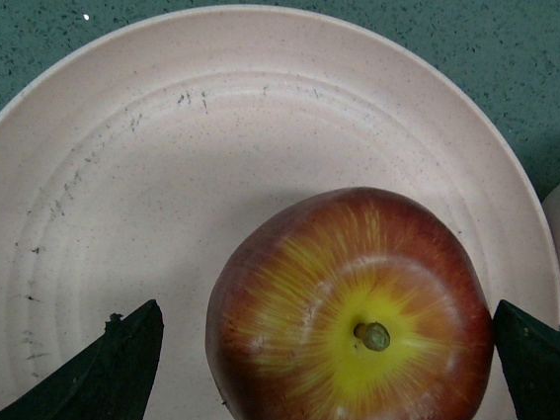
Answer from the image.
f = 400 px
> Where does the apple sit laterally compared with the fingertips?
right by 0.004 m
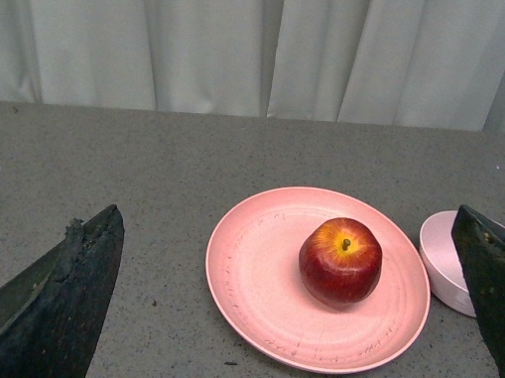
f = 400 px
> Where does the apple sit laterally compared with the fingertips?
right by 0.077 m
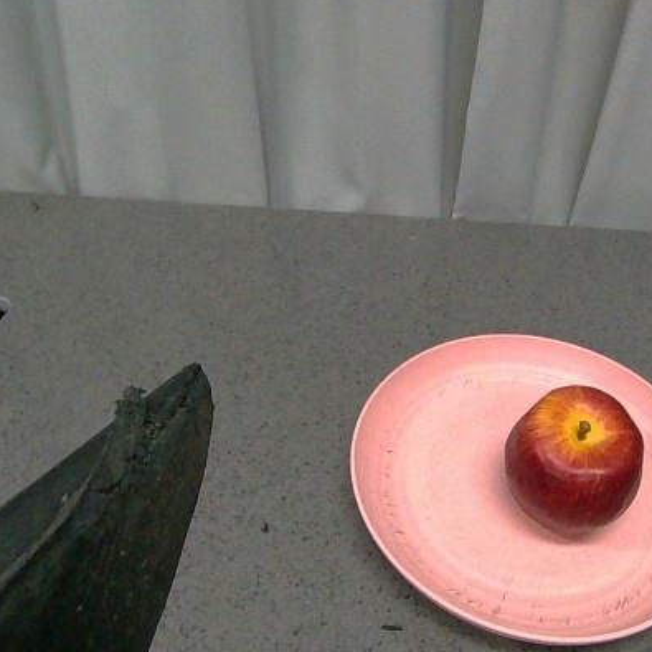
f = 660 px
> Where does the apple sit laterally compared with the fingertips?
right by 0.077 m
